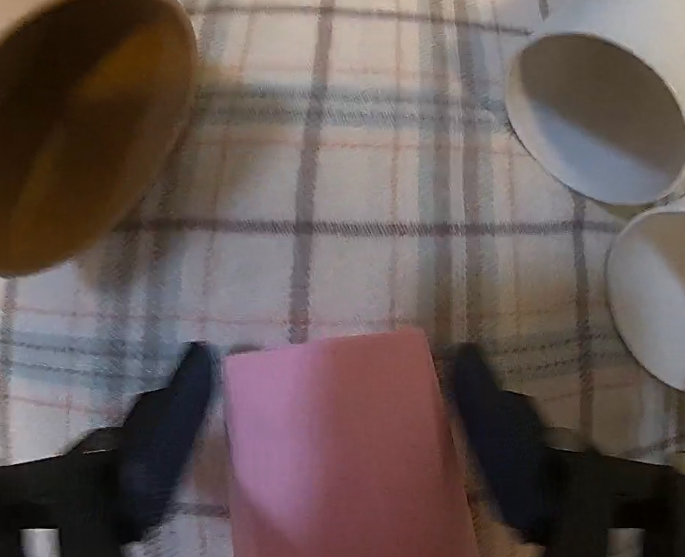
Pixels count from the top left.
* **the spot at pixel [326, 107] rearward offset from the pink paper cup at [349, 499]:** 6.7 centimeters
* **the spot at pixel [110, 211] rearward offset from the spot at pixel [654, 58]:** 4.1 centimeters
* **d(the pink paper cup at [349, 499], the spot at pixel [110, 211]):** 11.3 centimeters
* **the spot at pixel [608, 437] distance from lens:** 14.7 centimeters
* **measured depth of the spot at pixel [152, 165]:** 13.9 centimeters
* **the spot at pixel [193, 261] distance to camera:** 14.1 centimeters
* **the spot at pixel [338, 312] distance from lens:** 14.4 centimeters
